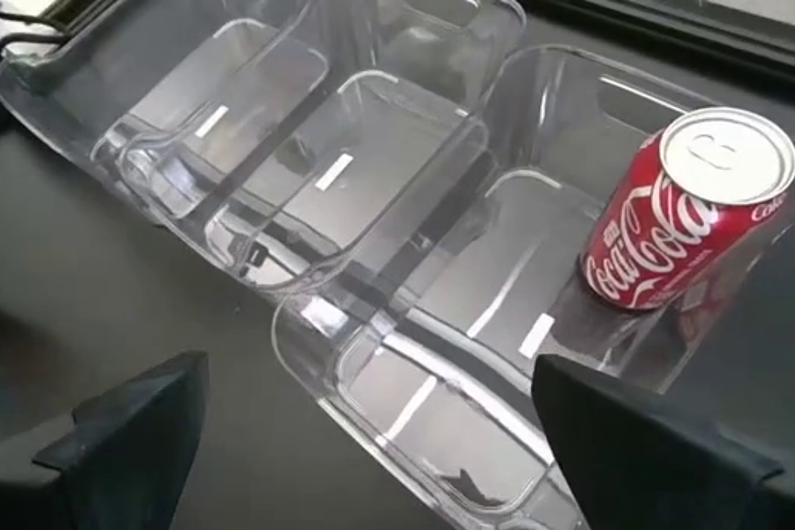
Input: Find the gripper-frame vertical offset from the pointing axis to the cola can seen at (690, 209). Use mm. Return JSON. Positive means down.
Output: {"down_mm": -7}
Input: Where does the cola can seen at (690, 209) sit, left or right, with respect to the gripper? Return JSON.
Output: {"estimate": "right"}
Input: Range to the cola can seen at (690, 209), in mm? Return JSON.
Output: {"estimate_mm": 229}
